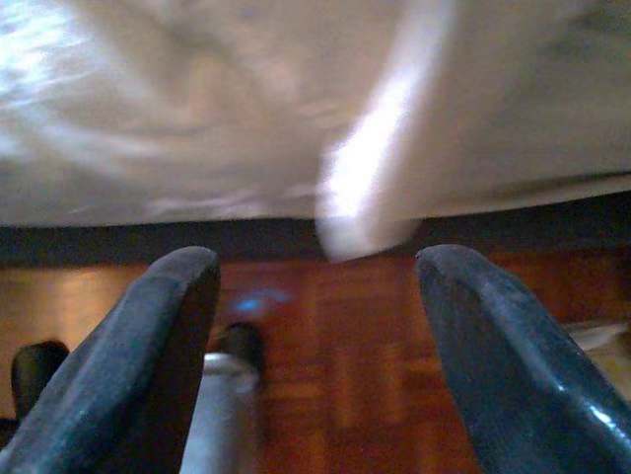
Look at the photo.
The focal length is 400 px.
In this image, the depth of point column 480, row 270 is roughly 2.9 in.
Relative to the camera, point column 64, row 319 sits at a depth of 25.3 in.
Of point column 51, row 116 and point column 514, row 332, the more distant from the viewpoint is point column 51, row 116.
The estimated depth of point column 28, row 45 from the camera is 8.5 in.
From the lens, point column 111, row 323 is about 2.4 in away.
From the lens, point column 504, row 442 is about 2.6 in away.
